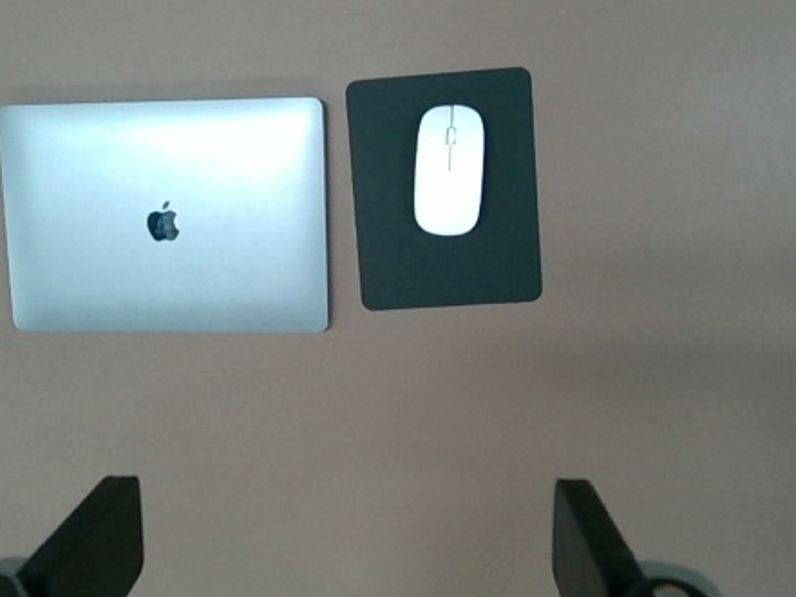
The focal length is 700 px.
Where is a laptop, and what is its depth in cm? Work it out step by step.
Pixel: (165, 216)
Endpoints: (7, 223), (325, 214)
Span in pixels = sqrt((325 - 7)^2 + (223 - 214)^2) = 318 px
Physical span: about 30.4 cm
Distance = focal length * physical span / span in pixels = 700 * 30.4 / 318 = 66.9 cm
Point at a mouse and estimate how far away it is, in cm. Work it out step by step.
Pixel: (451, 132)
Endpoints: (449, 105), (449, 236)
Span in pixels = 236 - 105 = 131 px
Physical span: about 11.4 cm
Distance = focal length * physical span / span in pixels = 700 * 11.4 / 131 = 60.9 cm
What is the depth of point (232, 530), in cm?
68.2
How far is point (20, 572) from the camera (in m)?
0.115
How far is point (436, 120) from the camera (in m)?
0.611
